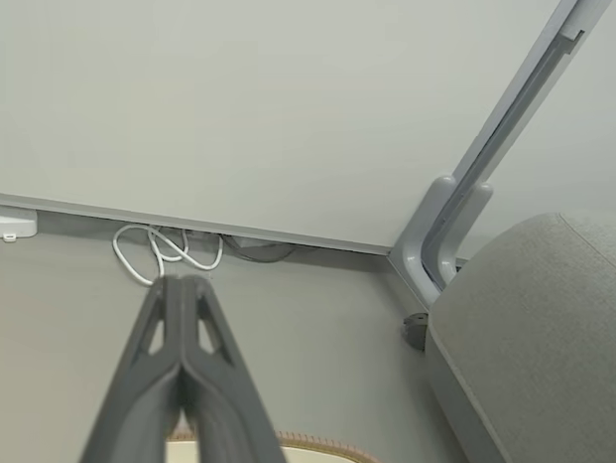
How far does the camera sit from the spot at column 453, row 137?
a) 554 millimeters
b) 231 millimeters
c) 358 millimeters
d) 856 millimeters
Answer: d) 856 millimeters
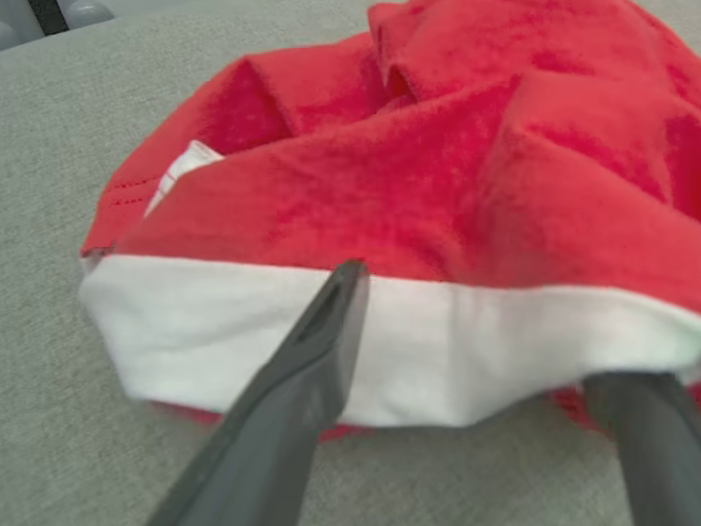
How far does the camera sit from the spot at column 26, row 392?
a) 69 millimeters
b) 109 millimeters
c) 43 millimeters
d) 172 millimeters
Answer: d) 172 millimeters
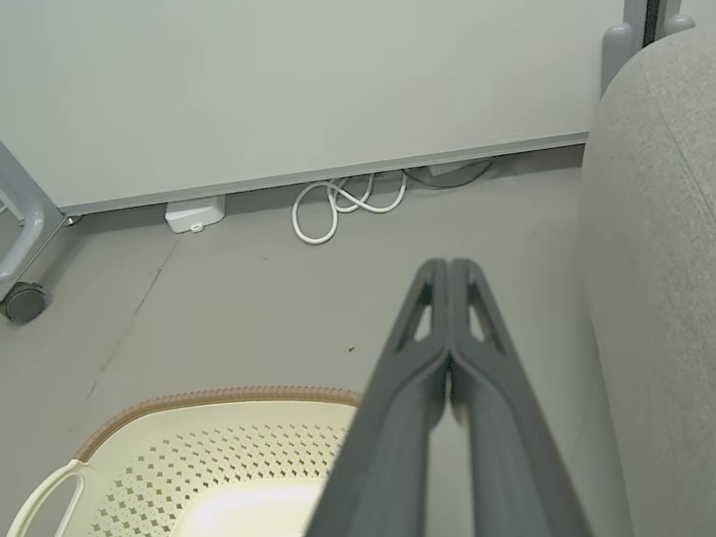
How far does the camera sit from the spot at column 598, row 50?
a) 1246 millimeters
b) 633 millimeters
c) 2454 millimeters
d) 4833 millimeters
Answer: b) 633 millimeters
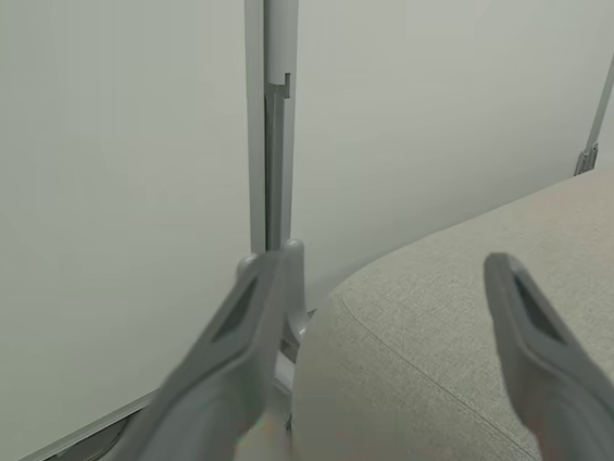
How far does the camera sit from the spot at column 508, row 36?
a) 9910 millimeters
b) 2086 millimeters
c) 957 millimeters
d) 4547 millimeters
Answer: c) 957 millimeters
